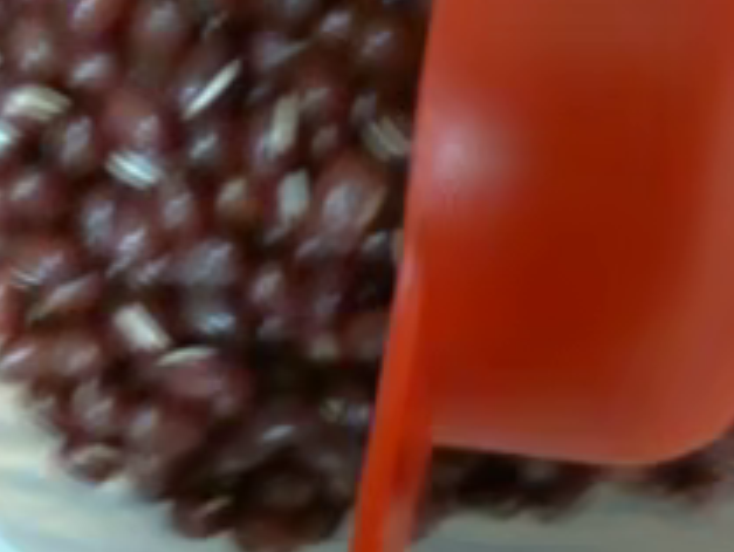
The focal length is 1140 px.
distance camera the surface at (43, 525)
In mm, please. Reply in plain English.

About 172 mm.

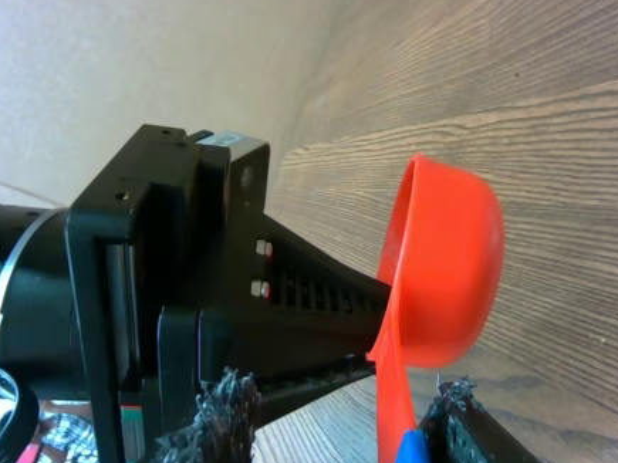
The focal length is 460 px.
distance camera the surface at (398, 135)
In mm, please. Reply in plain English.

About 446 mm.

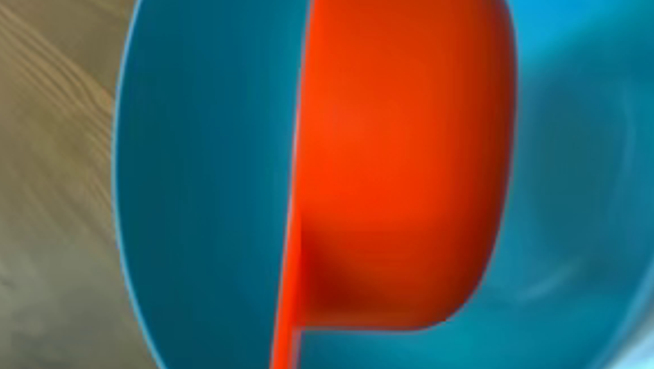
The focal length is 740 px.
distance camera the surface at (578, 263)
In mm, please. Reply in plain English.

About 180 mm.

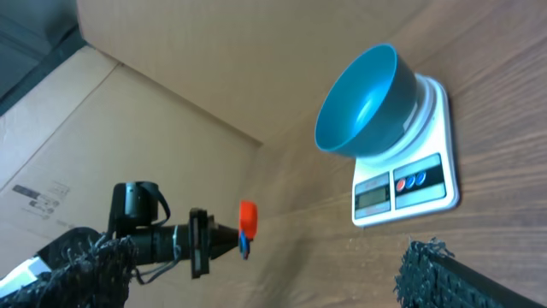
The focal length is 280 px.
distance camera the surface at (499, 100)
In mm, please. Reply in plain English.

About 301 mm.

